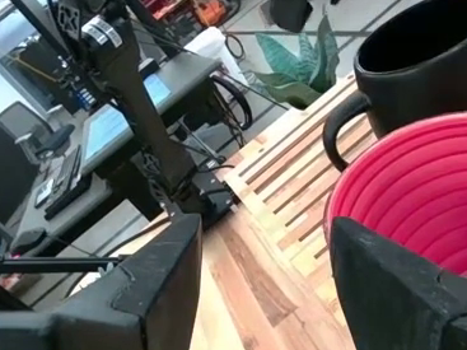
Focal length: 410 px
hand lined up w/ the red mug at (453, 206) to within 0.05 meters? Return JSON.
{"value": false}
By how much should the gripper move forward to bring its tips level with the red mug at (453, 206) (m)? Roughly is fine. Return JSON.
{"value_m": 0.07}
